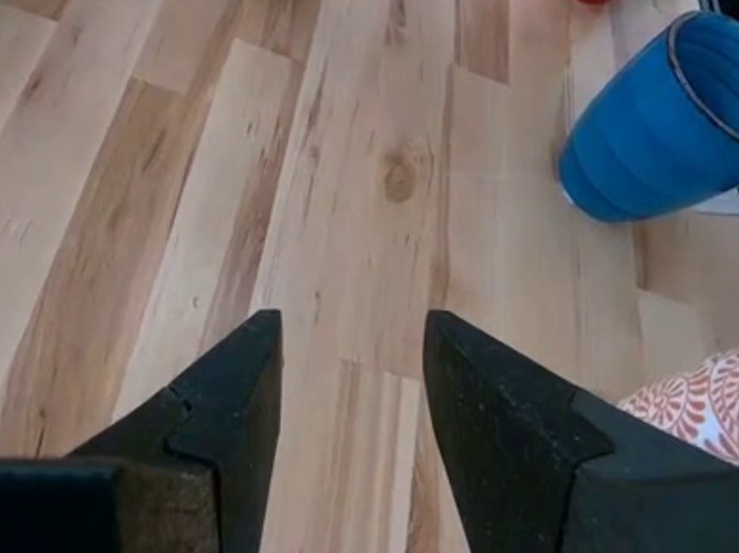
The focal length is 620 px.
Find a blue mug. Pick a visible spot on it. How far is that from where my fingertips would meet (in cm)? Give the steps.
Where the fingertips would meet: at (362, 339), depth: about 11.0 cm
Blue mug: at (700, 120), depth: about 28.3 cm
Forward = object depth - fingertip depth = 28.3 - 11.0 = 17.3 cm
Right of the fingertips: about 17.3 cm
Down from the fingertips: about -7.1 cm
Distance = sqrt(forward^2 + right^2 + down^2) = sqrt(17.3^2 + 17.3^2 + (-7.1)^2) = 25.5 cm
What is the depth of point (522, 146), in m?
0.381
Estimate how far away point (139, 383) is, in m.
0.255
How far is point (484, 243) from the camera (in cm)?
33.9
